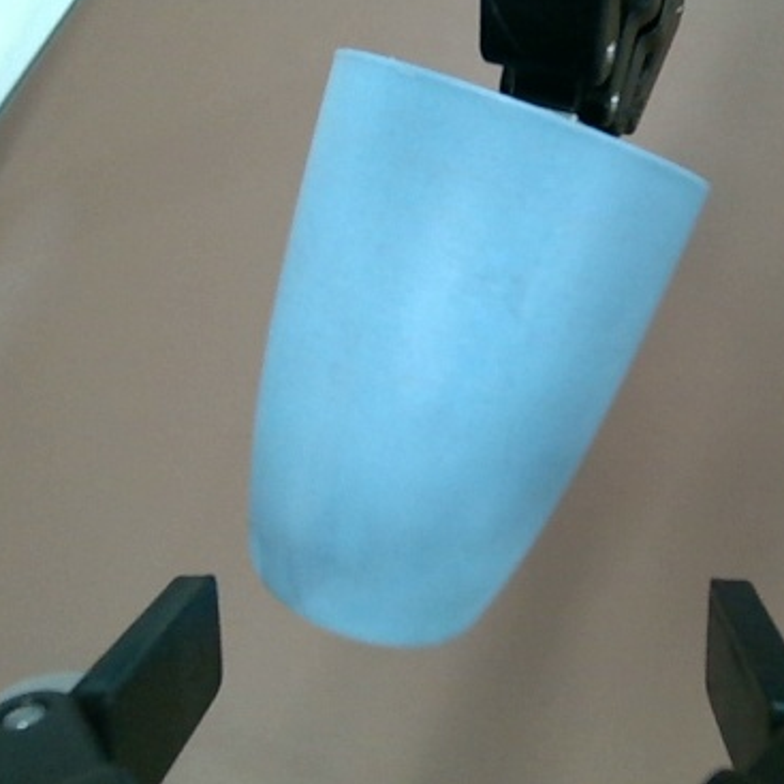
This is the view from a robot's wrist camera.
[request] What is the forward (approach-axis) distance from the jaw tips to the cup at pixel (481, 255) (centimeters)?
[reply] 4.8 centimeters
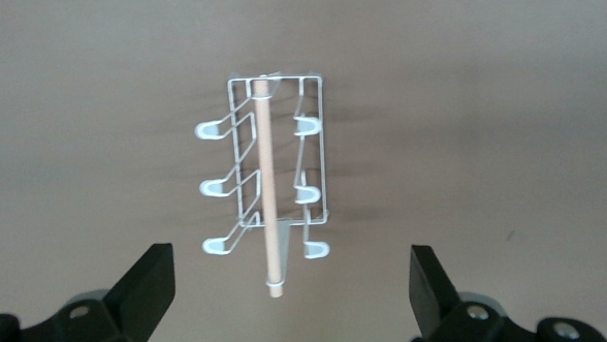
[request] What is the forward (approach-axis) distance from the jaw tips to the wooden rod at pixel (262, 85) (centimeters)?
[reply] 25.1 centimeters
